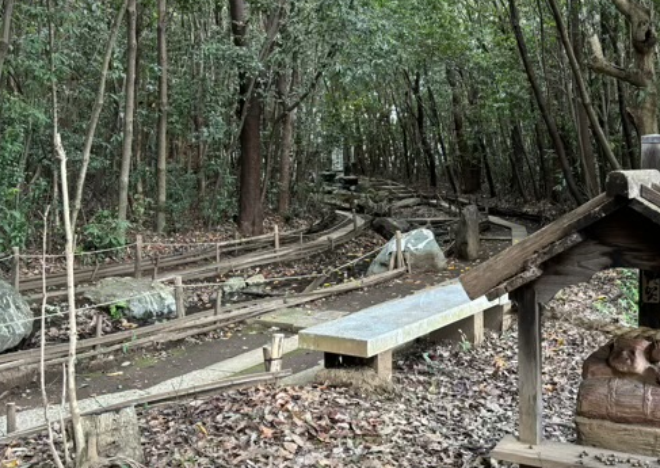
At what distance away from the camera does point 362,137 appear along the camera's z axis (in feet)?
129

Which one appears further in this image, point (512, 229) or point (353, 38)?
point (512, 229)

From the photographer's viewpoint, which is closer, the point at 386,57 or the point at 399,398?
the point at 399,398

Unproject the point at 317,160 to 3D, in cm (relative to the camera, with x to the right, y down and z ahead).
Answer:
(-38, -236, 2364)

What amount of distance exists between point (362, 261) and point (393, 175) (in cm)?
2391

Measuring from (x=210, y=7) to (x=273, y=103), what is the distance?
8.14 ft

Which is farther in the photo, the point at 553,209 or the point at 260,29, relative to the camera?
the point at 553,209

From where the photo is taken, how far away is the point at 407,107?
30201mm

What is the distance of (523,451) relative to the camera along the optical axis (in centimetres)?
365

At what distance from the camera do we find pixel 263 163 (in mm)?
18811

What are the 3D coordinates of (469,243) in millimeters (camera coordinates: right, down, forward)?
(2561, 174, 13271)

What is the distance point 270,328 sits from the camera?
356 inches

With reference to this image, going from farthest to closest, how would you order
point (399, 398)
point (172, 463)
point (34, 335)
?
point (34, 335)
point (399, 398)
point (172, 463)

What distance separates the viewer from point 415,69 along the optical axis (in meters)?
25.0

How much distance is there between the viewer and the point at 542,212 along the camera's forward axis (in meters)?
18.9

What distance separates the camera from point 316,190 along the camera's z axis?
22.4 metres

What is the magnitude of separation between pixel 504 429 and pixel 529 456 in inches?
54.6

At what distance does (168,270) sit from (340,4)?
553cm

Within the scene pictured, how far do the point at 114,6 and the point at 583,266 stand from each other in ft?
43.8

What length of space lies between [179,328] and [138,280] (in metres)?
2.18

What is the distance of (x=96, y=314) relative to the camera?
29.9ft

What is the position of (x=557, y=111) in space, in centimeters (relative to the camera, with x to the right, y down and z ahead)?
(576, -309, 1815)

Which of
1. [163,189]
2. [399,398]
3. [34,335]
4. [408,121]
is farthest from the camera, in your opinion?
[408,121]
